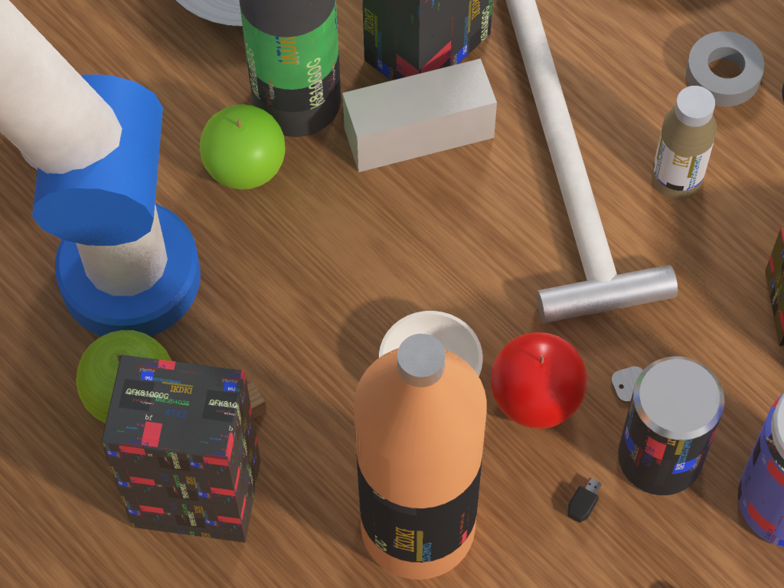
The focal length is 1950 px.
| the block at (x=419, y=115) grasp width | 0.07 meters. |
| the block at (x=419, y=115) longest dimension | 0.13 meters. |
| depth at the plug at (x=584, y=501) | 1.49 meters. |
